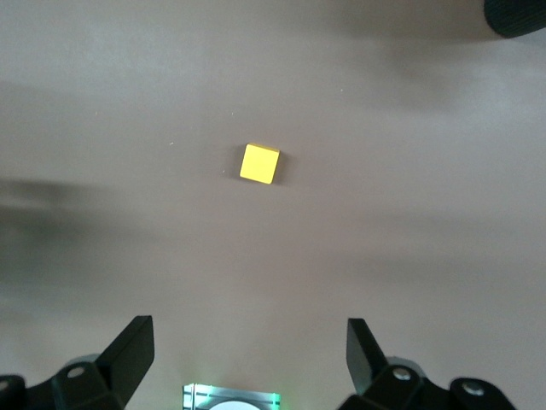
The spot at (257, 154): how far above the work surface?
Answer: 1.9 inches
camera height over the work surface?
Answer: 21.3 inches
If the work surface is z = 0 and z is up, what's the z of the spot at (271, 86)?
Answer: 0.0 inches
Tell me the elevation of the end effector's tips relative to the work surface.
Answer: 15.7 inches
